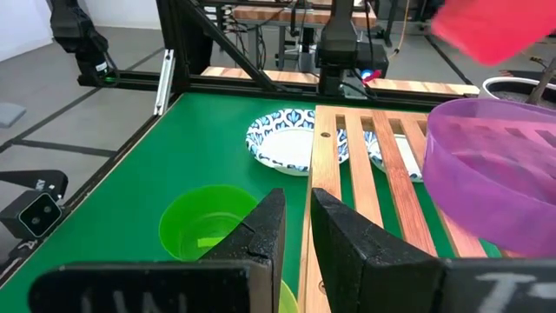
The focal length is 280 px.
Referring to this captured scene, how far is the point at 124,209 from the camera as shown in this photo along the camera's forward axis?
39.9 centimetres

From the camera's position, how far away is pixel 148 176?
1.496 feet

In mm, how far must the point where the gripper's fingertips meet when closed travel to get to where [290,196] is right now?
321

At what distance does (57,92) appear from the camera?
2.55 m

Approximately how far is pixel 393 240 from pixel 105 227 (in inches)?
15.98

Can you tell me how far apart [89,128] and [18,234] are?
2070mm

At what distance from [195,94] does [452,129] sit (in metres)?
0.59

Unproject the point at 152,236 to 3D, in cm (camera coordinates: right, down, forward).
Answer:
(-15.9, 10.4, 36.4)

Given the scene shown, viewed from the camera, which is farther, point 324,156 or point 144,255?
point 144,255

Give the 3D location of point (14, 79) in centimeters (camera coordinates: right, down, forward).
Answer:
(-258.3, -76.0, 277.2)

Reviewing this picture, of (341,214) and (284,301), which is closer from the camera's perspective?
(341,214)

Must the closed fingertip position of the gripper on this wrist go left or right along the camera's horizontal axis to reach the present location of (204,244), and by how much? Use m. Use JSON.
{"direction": "left", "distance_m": 0.099}

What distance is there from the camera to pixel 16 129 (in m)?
2.05

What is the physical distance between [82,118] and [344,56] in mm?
2294

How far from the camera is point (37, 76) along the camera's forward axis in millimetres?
2815

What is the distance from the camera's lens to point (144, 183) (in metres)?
0.44

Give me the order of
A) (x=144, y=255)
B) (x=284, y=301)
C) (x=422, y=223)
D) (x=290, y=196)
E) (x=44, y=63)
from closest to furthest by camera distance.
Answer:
1. (x=422, y=223)
2. (x=284, y=301)
3. (x=144, y=255)
4. (x=290, y=196)
5. (x=44, y=63)

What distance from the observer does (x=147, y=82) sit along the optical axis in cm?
72.3

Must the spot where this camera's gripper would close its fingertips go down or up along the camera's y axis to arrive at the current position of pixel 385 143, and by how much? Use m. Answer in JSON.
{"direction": "up", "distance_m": 0.029}

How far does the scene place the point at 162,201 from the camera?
1.357ft

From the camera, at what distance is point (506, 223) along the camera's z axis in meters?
0.16

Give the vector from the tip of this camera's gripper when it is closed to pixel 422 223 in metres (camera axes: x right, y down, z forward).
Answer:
(0.081, 0.023, 0.065)

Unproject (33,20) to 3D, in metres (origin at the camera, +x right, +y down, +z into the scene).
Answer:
(-2.843, -1.598, 3.294)

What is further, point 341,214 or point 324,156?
point 324,156

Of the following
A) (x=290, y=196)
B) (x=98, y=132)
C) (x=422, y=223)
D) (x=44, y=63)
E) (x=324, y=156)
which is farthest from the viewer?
(x=44, y=63)

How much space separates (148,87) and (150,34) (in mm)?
3734

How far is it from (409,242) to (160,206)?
0.34m
